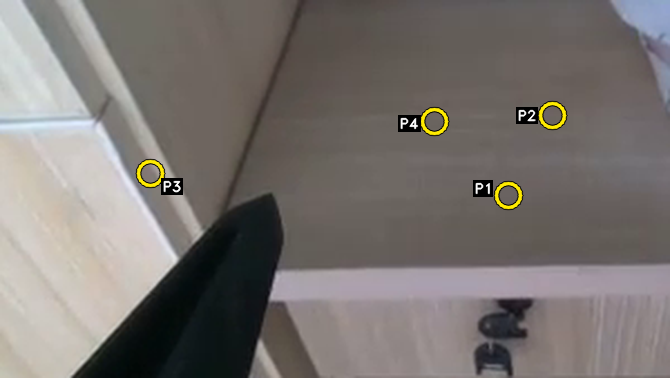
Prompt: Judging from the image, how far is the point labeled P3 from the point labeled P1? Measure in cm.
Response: 19.8

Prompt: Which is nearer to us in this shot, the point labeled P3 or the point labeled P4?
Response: point labeled P3

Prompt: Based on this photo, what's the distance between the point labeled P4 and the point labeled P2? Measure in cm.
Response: 7.8

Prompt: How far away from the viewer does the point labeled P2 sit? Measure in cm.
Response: 46.9

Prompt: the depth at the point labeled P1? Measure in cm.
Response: 43.0

